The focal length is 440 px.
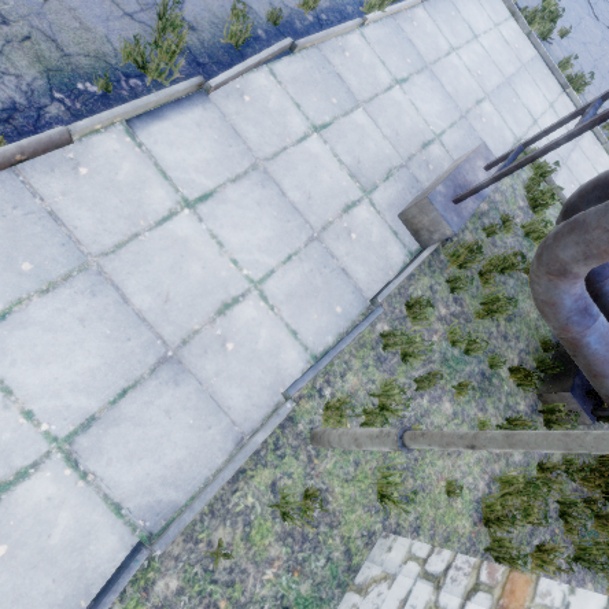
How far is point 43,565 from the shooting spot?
10.6 ft

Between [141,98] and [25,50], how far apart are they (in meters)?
1.00

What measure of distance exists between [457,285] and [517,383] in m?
1.61

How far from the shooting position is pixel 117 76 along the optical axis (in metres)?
4.22

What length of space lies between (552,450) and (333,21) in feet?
20.1

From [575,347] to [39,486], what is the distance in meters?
5.38

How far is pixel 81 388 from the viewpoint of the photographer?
355 centimetres

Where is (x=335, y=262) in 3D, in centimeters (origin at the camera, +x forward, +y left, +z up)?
(492, -36, 50)

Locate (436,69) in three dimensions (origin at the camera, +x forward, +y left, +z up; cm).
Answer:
(683, -222, 395)

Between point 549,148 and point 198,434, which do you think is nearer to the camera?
point 198,434

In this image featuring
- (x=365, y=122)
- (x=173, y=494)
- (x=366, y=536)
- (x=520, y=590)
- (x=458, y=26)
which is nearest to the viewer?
(x=520, y=590)

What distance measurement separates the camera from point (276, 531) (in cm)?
398

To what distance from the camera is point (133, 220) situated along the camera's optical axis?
399 centimetres

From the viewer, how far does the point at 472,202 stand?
17.8ft

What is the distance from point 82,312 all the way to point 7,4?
289cm

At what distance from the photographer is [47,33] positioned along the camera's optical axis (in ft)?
13.1

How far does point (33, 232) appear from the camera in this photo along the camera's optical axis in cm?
362

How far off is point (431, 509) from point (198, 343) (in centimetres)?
300

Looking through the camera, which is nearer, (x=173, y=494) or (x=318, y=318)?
(x=173, y=494)

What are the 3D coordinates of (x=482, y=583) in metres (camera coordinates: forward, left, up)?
(3.24, -1.27, -1.95)

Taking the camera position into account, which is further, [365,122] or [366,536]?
[365,122]

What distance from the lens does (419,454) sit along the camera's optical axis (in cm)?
486

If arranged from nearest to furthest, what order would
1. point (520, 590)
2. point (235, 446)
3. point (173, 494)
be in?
point (520, 590) < point (173, 494) < point (235, 446)
